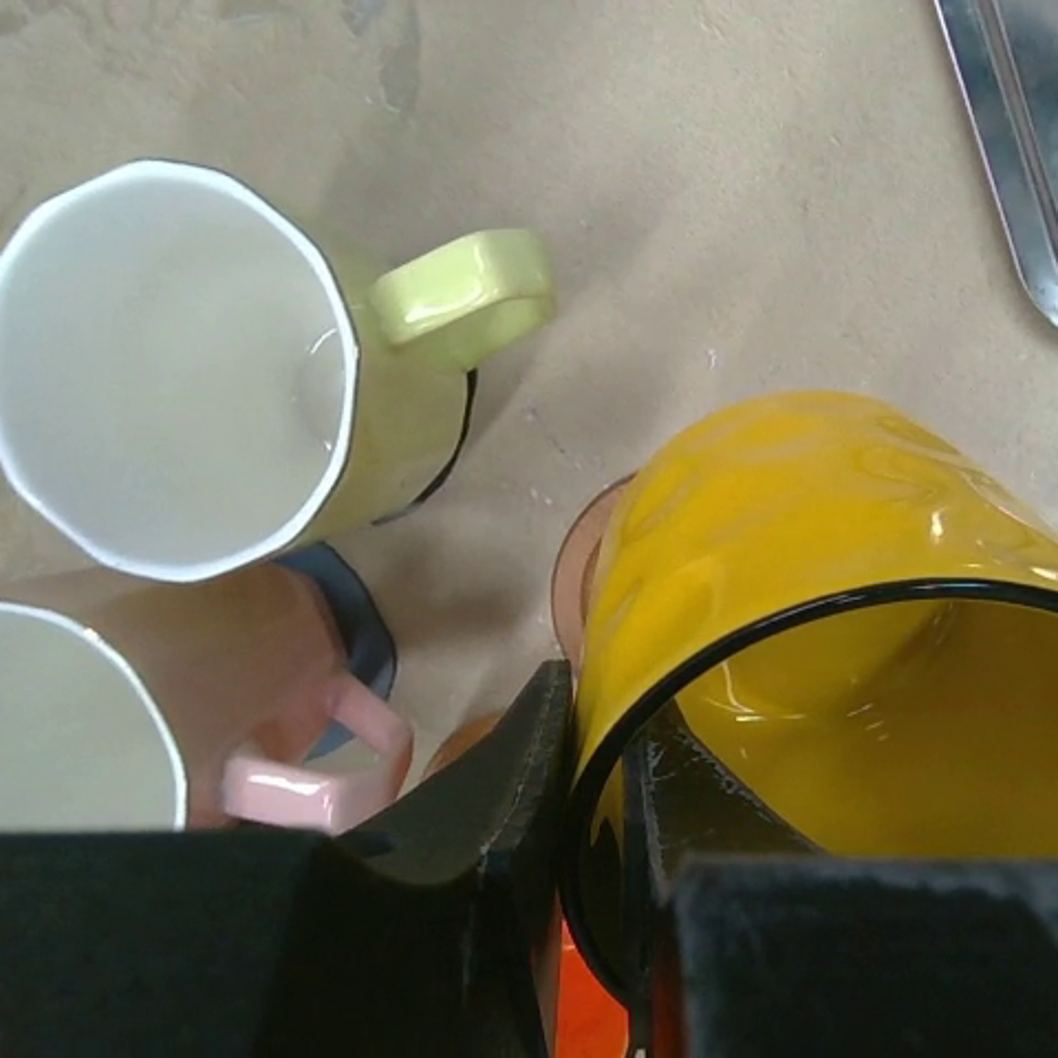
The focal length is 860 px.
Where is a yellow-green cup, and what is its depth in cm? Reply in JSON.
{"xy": [210, 391], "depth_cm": 22.7}
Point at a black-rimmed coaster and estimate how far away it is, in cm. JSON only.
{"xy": [366, 638], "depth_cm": 29.5}
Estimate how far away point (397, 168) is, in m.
0.275
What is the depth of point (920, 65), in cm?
25.7
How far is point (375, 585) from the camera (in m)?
0.295
